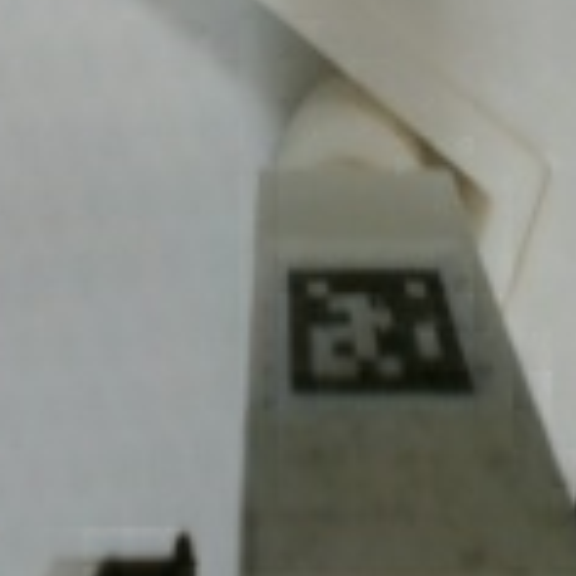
Between the surface at (192, 275) and the surface at (334, 295), the more distant from the lens is the surface at (192, 275).
The camera is separated from the surface at (226, 441) by 6.7 inches.
Between the surface at (514, 187) and the surface at (129, 114), the one more in the foreground is the surface at (514, 187).
The depth of the surface at (153, 432) is 6.8 inches.
Along the camera's viewing axis, the surface at (358, 178) is 4.7 inches out.
